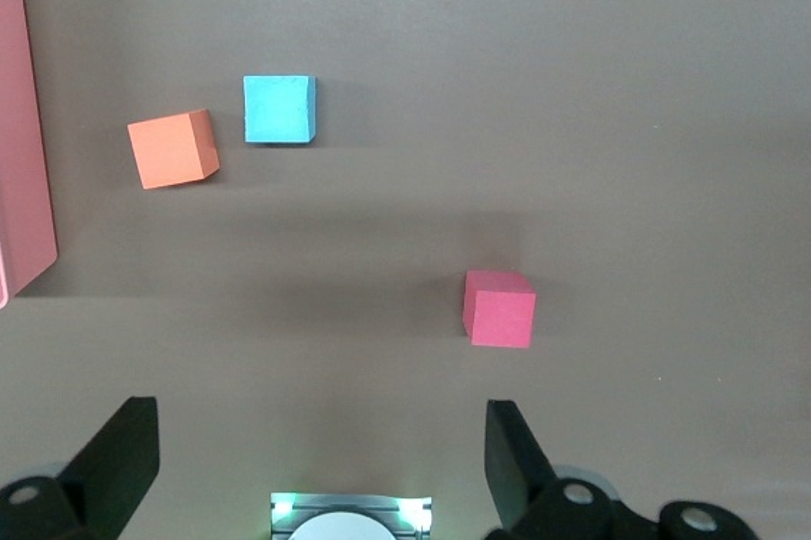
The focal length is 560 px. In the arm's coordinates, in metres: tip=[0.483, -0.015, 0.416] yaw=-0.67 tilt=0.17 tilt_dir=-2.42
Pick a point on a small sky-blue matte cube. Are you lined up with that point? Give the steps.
Small sky-blue matte cube: pixel (280, 103)
Going straight down, the gripper lands at: (362, 159)
Offset right in the image ~ -0.070 m
Offset up in the image ~ 0.063 m
Image right, in the arm's axes = (cos(yaw), sin(yaw)) = (cos(-0.67), sin(-0.67)) = (0.784, -0.621)
Image up, in the arm's axes = (-sin(yaw), cos(yaw)) = (0.621, 0.784)
Move = offset right * image right + offset up * image up = -0.070 * (0.784, -0.621) + 0.063 * (0.621, 0.784) = (-0.016, 0.093) m
Goal = tip + move = (0.483, -0.015) + (-0.016, 0.093) = (0.467, 0.078) m
Length of the move = sqrt((-0.016)**2 + 0.093**2) = 0.094 m
Lined up (within 0.02 m)? 0.094 >= 0.02, so no
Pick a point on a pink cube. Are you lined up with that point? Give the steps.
Pink cube: pixel (500, 300)
Going straight down, the gripper lands at: (362, 159)
Offset right in the image ~ 0.136 m
Offset up in the image ~ -0.131 m
Image right, in the arm's axes = (cos(yaw), sin(yaw)) = (cos(-0.67), sin(-0.67)) = (0.784, -0.621)
Image up, in the arm's axes = (-sin(yaw), cos(yaw)) = (0.621, 0.784)
Move = offset right * image right + offset up * image up = 0.136 * (0.784, -0.621) + (-0.131) * (0.621, 0.784) = (0.025, -0.187) m
Goal = tip + move = (0.483, -0.015) + (0.025, -0.187) = (0.508, -0.202) m
Length of the move = sqrt(0.025**2 + (-0.187)**2) = 0.189 m
Lined up (within 0.02 m)? 0.189 >= 0.02, so no
